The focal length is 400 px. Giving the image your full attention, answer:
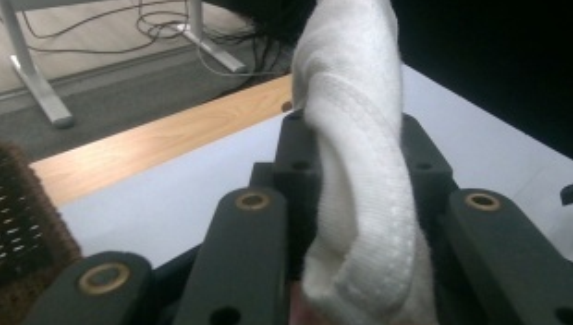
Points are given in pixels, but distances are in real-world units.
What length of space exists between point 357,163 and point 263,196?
21mm

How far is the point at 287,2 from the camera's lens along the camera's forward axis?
6.548ft

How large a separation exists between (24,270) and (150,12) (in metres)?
2.249

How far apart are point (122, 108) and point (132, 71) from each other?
0.280 metres

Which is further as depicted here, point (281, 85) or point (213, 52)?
point (213, 52)

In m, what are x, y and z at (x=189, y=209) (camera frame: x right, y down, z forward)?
(-0.099, 0.049, 0.421)

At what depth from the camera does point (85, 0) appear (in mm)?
1670

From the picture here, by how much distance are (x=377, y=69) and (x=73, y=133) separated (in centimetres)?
160.1

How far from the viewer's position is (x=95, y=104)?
5.390 ft

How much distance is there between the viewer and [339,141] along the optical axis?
3.42 inches

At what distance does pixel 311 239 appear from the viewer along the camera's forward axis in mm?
91

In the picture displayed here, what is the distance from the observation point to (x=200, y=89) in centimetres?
181.6

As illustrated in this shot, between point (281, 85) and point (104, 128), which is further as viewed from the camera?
point (104, 128)

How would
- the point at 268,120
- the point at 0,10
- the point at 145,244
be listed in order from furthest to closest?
the point at 0,10 > the point at 268,120 > the point at 145,244

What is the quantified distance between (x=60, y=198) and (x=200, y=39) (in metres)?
1.774

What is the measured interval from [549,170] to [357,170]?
0.589 metres

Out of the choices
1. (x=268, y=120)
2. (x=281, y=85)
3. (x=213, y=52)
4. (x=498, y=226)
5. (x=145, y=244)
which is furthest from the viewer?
(x=213, y=52)

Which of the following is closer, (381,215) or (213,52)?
(381,215)

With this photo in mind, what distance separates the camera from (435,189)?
0.291 ft

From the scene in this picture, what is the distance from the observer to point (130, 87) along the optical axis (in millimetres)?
1752

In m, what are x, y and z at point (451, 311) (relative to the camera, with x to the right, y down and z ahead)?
(0.032, 0.029, 0.074)

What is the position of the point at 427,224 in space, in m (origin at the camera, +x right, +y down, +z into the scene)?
(0.033, 0.014, 0.091)

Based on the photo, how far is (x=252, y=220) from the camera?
75 millimetres
